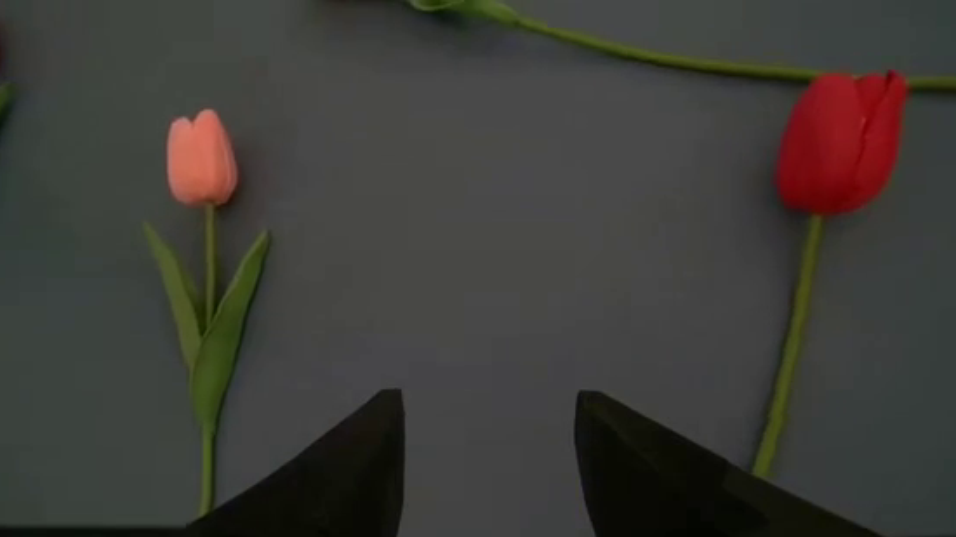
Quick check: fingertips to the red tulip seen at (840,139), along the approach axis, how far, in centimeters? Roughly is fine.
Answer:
Around 9 centimeters forward.
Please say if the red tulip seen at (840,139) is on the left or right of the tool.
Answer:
Right!
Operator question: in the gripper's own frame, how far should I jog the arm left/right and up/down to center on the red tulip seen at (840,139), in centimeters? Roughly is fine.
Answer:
The gripper should go 12 centimeters right and 5 centimeters up.
